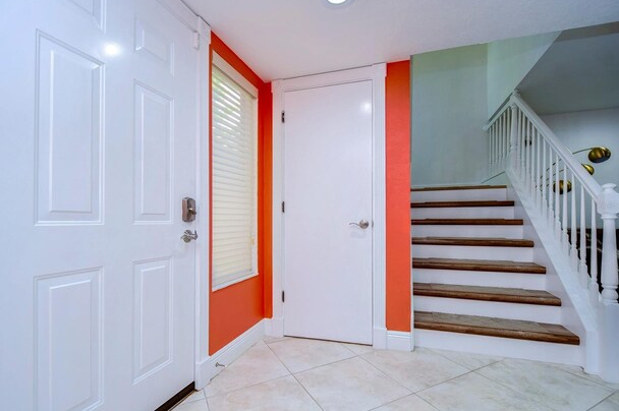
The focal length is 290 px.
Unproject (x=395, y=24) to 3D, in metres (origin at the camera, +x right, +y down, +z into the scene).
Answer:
(0.52, -1.09, 1.73)

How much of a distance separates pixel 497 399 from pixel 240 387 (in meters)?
1.40

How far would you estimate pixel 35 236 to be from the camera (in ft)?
3.06

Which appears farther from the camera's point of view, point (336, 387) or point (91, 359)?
point (336, 387)

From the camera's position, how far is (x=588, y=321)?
181 cm

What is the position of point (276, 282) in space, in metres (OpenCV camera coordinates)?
(-0.28, 0.65, 2.42)

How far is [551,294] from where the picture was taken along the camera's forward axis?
2.14 meters

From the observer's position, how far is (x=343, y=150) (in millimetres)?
2285

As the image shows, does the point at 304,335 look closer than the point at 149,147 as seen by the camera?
No

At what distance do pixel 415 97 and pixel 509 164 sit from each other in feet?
5.77

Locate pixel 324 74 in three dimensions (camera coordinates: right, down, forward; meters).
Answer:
(0.12, -1.06, 2.32)

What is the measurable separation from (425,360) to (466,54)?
4.24 meters

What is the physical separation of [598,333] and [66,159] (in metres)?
2.90

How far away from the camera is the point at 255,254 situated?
236 cm

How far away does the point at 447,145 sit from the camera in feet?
13.7

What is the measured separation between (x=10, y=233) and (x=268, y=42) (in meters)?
1.67

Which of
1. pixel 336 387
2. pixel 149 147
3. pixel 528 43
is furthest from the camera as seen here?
pixel 528 43

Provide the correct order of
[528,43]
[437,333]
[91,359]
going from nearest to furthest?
[91,359], [437,333], [528,43]

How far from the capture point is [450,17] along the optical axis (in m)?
1.67

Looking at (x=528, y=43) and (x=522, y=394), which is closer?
(x=522, y=394)

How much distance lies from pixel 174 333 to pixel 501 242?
261cm

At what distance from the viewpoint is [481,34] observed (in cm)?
183

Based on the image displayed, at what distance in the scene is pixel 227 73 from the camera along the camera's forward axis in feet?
6.47
